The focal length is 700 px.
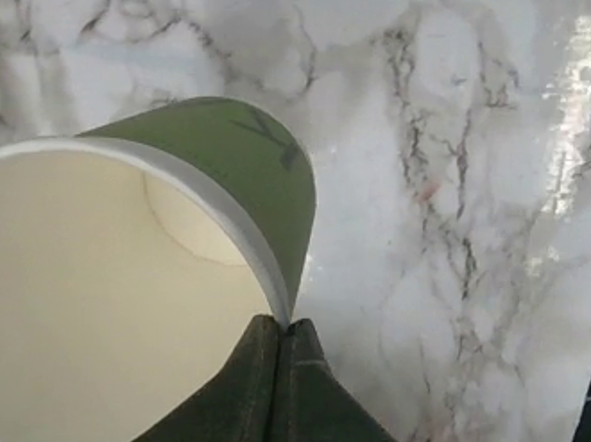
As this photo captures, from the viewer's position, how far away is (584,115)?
285 mm

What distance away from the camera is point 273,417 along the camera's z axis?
91 mm

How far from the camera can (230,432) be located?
8.5 cm

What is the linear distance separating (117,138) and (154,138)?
0.011 metres

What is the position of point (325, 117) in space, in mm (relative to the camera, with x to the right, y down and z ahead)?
(13, -44, 302)

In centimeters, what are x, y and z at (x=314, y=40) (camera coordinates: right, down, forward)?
(0.8, -7.4, 29.1)

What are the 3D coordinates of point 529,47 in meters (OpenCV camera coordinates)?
(0.093, -0.069, 0.279)

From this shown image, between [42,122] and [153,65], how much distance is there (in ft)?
0.200

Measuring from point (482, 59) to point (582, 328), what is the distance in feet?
0.440

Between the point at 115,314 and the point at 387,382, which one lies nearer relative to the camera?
the point at 115,314

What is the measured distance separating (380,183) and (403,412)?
0.123 m

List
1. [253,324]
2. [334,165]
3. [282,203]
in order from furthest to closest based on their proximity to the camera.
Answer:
1. [334,165]
2. [282,203]
3. [253,324]

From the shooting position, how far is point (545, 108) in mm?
287

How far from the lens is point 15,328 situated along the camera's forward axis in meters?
0.175

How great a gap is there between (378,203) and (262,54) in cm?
8.2

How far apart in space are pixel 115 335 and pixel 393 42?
165 millimetres

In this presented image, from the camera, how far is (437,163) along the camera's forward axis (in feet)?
0.991

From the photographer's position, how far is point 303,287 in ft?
1.097

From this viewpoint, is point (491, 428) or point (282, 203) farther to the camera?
point (491, 428)

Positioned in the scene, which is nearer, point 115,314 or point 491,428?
point 115,314

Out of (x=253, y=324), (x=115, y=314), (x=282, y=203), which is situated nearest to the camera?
(x=253, y=324)

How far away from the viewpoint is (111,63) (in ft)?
1.008

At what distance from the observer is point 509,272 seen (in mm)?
316
